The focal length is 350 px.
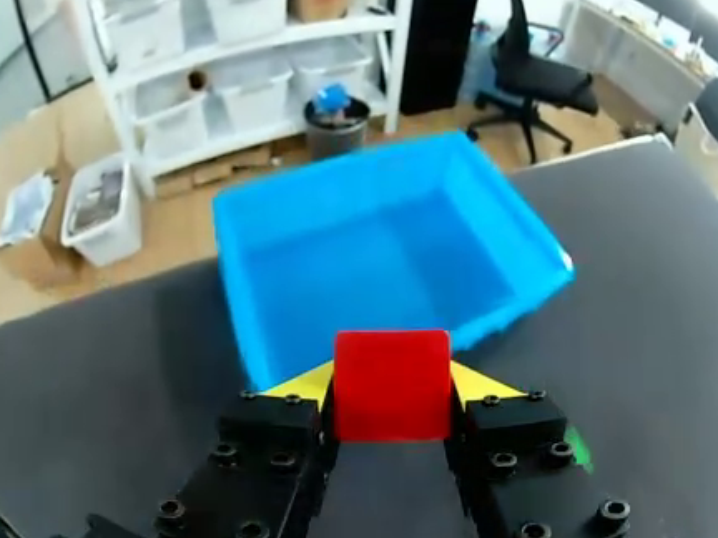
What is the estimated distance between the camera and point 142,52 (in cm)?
80.0

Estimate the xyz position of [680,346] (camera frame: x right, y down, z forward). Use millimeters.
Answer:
(339, 97, 252)

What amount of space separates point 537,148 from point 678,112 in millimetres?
1583

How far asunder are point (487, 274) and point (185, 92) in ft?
4.119

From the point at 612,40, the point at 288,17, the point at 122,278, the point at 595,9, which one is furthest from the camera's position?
the point at 612,40

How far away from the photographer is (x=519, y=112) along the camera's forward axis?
56.54 inches

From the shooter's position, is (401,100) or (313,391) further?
(401,100)

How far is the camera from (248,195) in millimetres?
256

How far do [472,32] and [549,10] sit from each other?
0.886 metres

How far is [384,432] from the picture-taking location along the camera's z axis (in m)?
0.097

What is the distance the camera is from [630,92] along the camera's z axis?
192.6 cm

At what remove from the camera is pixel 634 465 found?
0.197 m

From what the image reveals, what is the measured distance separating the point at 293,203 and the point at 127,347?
199mm

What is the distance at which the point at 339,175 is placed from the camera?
278 mm

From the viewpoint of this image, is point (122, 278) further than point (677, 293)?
Yes

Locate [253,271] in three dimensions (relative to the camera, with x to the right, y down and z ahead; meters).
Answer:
(-0.091, 0.003, 0.292)

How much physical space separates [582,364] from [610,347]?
4.1 centimetres

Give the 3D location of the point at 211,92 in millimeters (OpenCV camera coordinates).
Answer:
(-563, -635, 1100)

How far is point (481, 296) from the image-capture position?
288 millimetres

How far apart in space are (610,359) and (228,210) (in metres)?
0.353

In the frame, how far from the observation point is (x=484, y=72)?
61.12 inches

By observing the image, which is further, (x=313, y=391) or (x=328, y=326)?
(x=328, y=326)

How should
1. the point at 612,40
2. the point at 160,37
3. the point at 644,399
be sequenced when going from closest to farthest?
1. the point at 644,399
2. the point at 160,37
3. the point at 612,40
